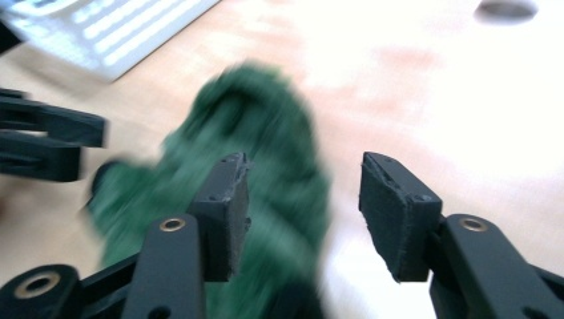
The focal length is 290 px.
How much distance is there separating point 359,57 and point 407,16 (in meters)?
0.08

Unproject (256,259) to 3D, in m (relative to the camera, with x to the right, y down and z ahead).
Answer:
(-0.013, 0.051, 0.146)

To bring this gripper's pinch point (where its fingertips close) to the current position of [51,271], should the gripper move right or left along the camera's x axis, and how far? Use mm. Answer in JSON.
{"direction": "left", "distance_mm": 53}

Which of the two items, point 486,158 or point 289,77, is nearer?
point 486,158

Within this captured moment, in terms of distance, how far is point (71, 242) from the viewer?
199 millimetres

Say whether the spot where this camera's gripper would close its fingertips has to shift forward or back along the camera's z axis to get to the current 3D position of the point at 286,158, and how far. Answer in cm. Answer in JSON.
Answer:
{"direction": "forward", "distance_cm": 7.2}

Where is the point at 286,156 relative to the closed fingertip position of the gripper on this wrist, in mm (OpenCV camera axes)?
(-6, -8, 73)

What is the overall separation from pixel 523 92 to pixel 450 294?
0.22 metres

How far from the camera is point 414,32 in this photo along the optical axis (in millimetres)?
276

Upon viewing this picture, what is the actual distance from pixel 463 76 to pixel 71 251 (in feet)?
1.04

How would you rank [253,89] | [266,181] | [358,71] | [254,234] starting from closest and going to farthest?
[254,234]
[266,181]
[253,89]
[358,71]

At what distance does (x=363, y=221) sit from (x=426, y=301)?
0.166 feet

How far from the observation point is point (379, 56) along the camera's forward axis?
263mm

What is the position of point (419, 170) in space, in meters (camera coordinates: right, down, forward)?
(0.090, 0.008, 0.187)

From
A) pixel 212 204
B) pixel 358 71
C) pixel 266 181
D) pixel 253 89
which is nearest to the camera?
pixel 212 204

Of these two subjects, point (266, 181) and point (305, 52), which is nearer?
point (266, 181)

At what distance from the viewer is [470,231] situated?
0.207ft

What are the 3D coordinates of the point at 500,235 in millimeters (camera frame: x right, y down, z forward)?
(47, 17, 62)

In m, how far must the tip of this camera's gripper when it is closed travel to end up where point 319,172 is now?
0.08

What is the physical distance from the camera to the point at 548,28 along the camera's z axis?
248 mm

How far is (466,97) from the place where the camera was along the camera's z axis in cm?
21.7

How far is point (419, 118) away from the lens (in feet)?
0.70

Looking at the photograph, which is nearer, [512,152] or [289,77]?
[512,152]

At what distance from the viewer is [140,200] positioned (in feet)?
0.58

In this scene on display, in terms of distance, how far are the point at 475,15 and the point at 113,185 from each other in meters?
0.34

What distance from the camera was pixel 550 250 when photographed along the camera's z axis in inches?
5.81

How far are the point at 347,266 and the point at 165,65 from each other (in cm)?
27.7
